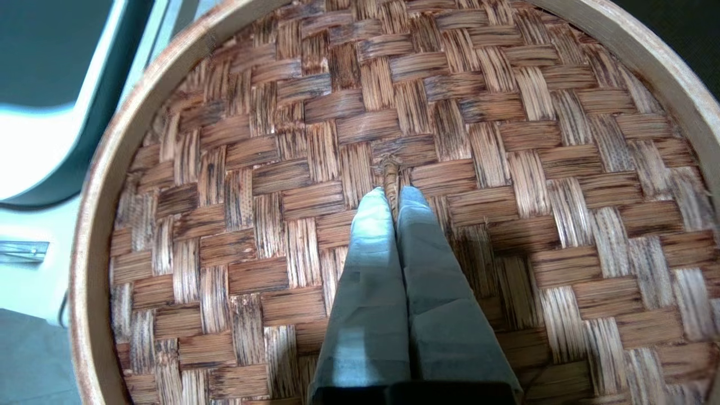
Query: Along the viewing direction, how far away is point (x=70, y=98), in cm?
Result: It's about 42.9cm away.
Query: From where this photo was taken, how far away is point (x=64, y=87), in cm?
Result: Roughly 43.3cm.
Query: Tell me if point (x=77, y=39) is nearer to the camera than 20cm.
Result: no
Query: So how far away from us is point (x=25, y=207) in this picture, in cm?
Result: Looks like 40.8cm.
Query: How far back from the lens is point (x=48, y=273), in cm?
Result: Approximately 39.2cm.
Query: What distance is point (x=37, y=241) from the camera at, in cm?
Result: Roughly 39.9cm from the viewpoint.
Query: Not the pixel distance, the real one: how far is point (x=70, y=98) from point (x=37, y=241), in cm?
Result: Roughly 17.1cm in a straight line.
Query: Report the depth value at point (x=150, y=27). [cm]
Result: Roughly 43.1cm.
